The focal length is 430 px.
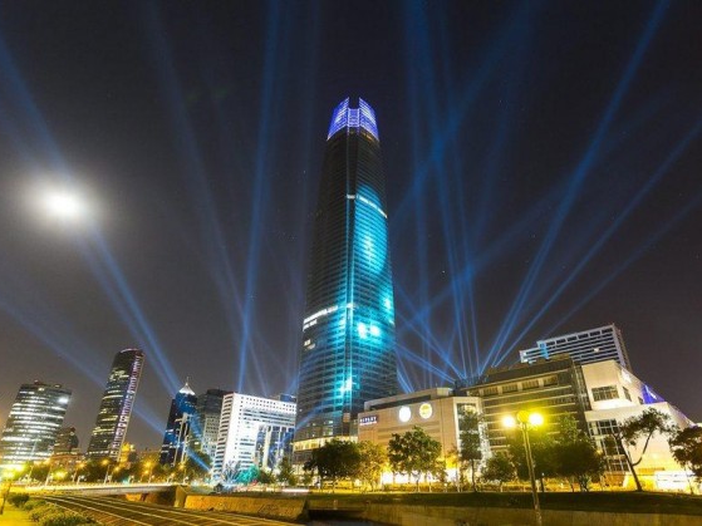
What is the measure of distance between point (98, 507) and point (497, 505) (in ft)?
179

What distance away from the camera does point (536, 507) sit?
20835 mm

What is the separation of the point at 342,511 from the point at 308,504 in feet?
24.9

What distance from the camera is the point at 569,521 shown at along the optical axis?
39.1 meters

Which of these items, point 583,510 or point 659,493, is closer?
point 583,510

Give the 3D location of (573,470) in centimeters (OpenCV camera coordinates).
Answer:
(3225, 2998, 6048)

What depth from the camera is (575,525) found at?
38.5 m

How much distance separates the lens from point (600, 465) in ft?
209

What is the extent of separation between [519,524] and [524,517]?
2.74ft

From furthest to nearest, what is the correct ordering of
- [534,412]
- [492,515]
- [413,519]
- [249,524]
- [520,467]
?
1. [520,467]
2. [413,519]
3. [492,515]
4. [249,524]
5. [534,412]

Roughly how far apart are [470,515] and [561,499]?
11.4 metres

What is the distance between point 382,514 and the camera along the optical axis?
2454 inches

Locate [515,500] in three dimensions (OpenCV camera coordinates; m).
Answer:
(19.96, 28.66, 50.77)

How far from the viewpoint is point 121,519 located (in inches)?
1809

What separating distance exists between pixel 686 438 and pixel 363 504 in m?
47.9

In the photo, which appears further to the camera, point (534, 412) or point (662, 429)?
point (662, 429)

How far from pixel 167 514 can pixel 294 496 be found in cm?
3047

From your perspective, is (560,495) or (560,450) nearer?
(560,495)

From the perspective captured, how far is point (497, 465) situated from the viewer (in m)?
77.6

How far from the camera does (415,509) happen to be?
56221 mm

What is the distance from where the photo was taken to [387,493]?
3103 inches

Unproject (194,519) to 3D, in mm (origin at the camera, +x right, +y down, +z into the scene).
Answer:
(-15764, 25982, 44030)

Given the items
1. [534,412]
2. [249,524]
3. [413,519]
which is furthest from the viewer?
[413,519]
